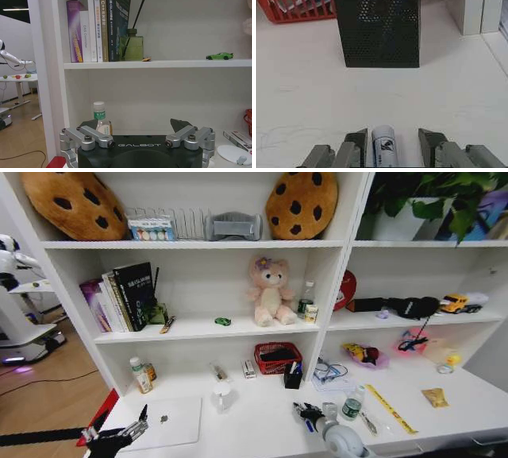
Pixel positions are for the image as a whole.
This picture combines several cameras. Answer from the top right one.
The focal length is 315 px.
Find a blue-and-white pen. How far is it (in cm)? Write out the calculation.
Pixel: (383, 144)
Edges: (373, 147), (395, 145)
Span in the image = √((395 - 373)² + (147 - 145)²) = 22 px
Real span ≈ 1.5 cm
Depth = focal length × real span / span in the image = 315 × 1.5 / 22 = 21.5 cm
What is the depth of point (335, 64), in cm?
31.3
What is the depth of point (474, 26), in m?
0.33
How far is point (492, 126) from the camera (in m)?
0.23
